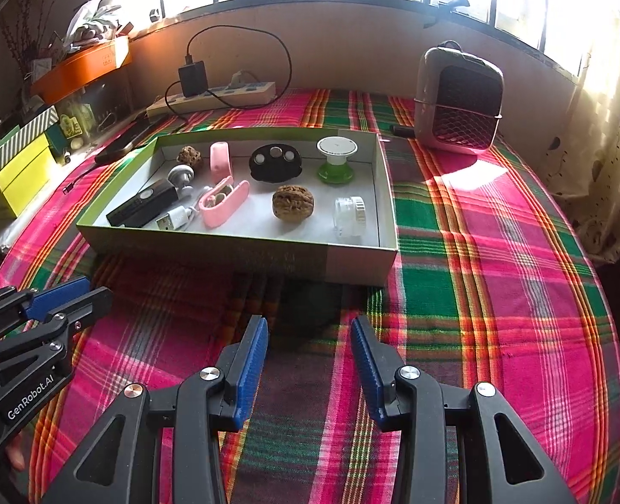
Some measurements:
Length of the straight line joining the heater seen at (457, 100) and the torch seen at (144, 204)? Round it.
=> About 0.33 m.
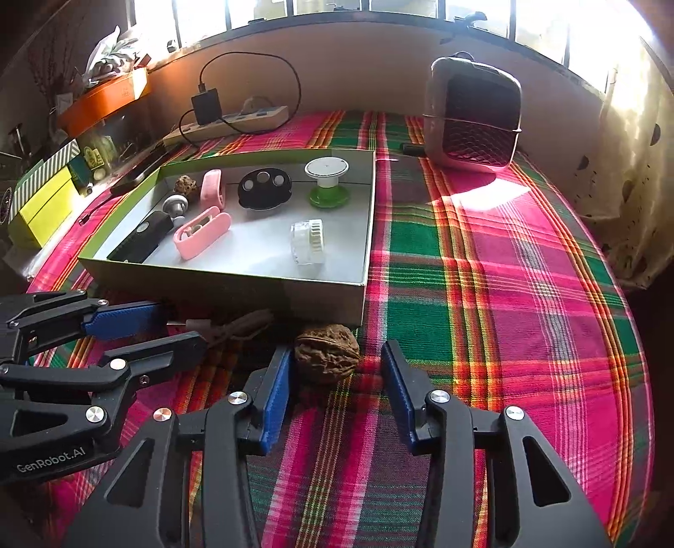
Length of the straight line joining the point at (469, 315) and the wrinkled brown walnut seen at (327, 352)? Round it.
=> About 0.09 m.
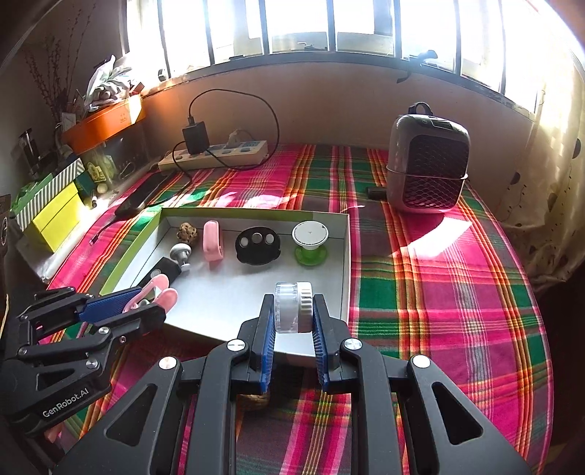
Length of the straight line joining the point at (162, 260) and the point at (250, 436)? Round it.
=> About 0.19 m.
